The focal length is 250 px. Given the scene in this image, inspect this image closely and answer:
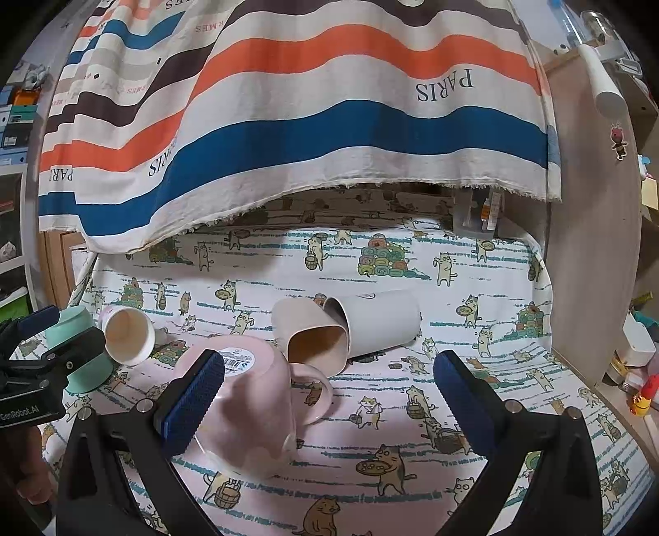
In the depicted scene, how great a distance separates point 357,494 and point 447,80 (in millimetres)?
508

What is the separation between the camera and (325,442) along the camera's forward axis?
0.184 meters

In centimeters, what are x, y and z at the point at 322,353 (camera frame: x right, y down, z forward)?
(-0.9, 9.5, 30.9)

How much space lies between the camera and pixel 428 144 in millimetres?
339

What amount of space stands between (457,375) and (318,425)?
6.53 inches

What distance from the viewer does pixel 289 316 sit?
28.9cm

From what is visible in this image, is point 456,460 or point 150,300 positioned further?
point 150,300

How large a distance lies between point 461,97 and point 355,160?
194 millimetres

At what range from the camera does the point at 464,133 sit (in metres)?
0.273

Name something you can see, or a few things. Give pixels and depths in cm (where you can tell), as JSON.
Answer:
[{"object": "white cup", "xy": [379, 326], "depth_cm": 29.1}, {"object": "beige cup", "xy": [313, 334]}, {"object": "pale pink mug", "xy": [251, 408], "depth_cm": 13.1}]

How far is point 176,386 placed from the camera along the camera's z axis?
0.074m

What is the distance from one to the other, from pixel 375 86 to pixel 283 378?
0.341 meters

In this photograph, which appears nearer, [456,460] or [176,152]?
[456,460]

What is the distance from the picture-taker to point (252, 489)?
131 mm

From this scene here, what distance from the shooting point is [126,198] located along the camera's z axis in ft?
1.129

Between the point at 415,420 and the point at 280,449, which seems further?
the point at 415,420

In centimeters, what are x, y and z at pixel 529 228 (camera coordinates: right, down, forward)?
(38.0, -9.5, 36.5)

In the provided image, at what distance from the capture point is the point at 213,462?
0.134 m
